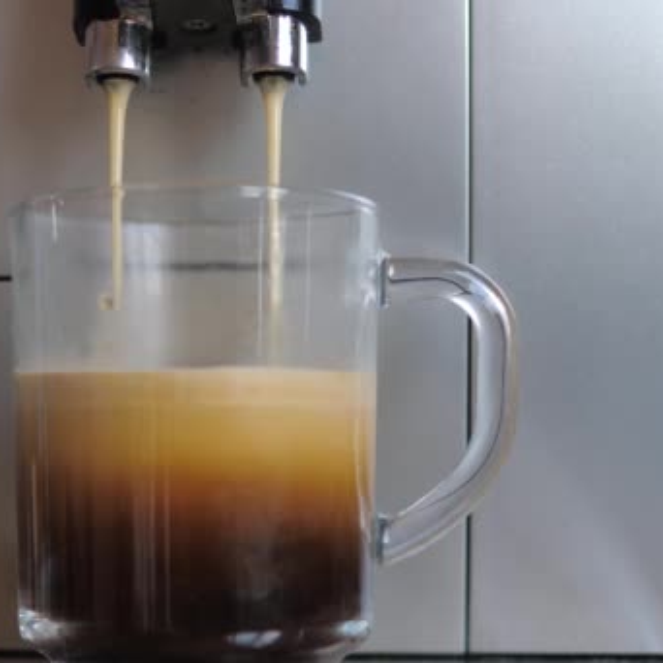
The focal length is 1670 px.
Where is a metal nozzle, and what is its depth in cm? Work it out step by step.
Position in the image: (274, 47)
Opposite edges: (241, 51), (307, 45)
Size in the image = √((307 − 241)² + (51 − 45)²) = 66 px
Actual size ≈ 1.4 cm
Depth = focal length × actual size ÷ size in the image = 1670 × 1.4 ÷ 66 = 35.4 cm
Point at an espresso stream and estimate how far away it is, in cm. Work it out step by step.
Position in the image: (117, 179)
Opposite edges: (113, 309), (119, 78)
Size in the image = √((119 − 113)² + (309 − 78)²) = 231 px
Actual size ≈ 5.2 cm
Depth = focal length × actual size ÷ size in the image = 1670 × 5.2 ÷ 231 = 37.6 cm
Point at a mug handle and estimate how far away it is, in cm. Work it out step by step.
Position in the image: (487, 396)
Opposite edges: (444, 532), (464, 264)
Size in the image = √((464 − 444)² + (532 − 264)²) = 269 px
Actual size ≈ 5.9 cm
Depth = focal length × actual size ÷ size in the image = 1670 × 5.9 ÷ 269 = 36.6 cm
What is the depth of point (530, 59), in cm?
40.6
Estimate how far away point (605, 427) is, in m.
0.40
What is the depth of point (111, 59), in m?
0.37
